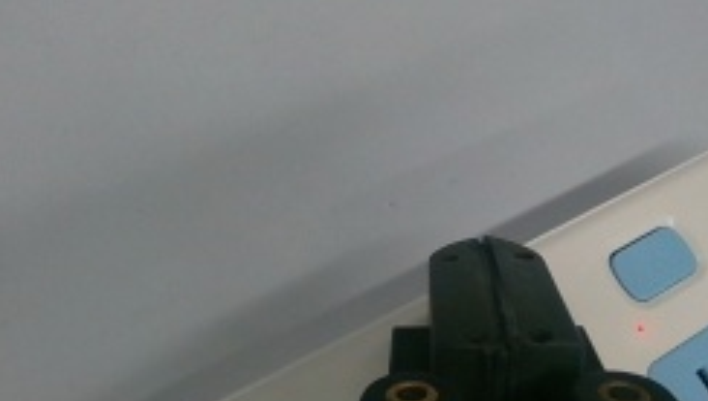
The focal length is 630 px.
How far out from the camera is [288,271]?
0.480 feet

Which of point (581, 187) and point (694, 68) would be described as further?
point (694, 68)

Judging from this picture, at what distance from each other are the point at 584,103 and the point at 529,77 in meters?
0.017

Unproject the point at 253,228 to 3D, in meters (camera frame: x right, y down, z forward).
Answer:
(-0.023, 0.007, 0.151)

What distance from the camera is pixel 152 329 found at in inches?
5.46

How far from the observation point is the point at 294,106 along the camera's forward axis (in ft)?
0.547

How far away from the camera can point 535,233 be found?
154 millimetres

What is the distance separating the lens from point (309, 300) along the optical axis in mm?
143

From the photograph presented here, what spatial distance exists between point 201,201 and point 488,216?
0.069 meters

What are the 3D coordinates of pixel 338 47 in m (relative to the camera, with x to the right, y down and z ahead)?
(-0.004, -0.041, 0.176)

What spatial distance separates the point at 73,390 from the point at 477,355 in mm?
94

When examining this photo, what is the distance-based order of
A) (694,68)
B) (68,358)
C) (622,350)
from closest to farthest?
(622,350) < (68,358) < (694,68)

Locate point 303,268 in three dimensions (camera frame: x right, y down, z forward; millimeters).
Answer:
(-11, 16, 147)

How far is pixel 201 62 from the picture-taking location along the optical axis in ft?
0.561

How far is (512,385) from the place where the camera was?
0.075 meters

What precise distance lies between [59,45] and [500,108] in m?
0.114

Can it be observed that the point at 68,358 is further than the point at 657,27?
No

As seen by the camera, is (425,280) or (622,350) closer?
(622,350)

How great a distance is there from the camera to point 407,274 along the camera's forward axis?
0.484 feet

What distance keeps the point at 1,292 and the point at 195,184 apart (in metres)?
0.046

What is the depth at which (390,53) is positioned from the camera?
6.96 inches

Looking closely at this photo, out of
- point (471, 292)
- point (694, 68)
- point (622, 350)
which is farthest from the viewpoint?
point (694, 68)

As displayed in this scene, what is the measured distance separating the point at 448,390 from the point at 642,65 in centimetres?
14.8
